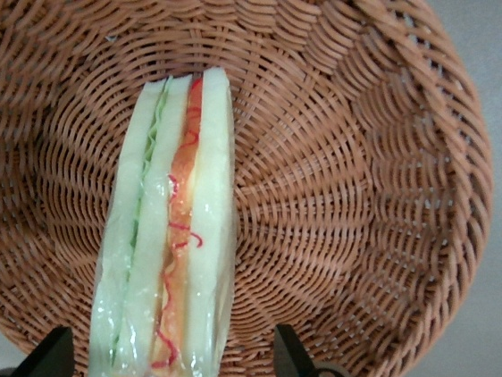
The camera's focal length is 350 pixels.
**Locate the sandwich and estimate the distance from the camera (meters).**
(168, 240), 0.139 meters

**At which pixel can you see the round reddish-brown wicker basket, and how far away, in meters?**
(349, 205), 0.202 meters

